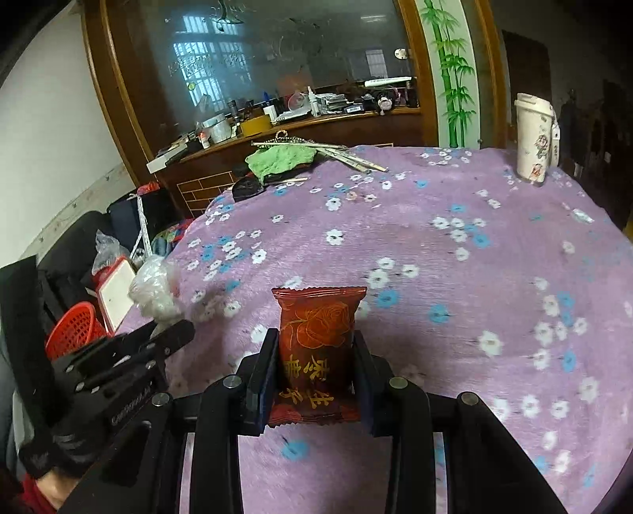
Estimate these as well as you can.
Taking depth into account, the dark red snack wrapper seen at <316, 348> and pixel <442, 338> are 139 mm apart.
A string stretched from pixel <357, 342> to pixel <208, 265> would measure 293 mm.
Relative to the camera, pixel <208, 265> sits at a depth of 340 mm.
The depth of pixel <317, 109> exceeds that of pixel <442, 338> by 467 mm.
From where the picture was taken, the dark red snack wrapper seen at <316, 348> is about 101 mm away.
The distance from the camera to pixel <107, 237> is 805 mm.
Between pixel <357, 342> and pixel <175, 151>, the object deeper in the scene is pixel <175, 151>.
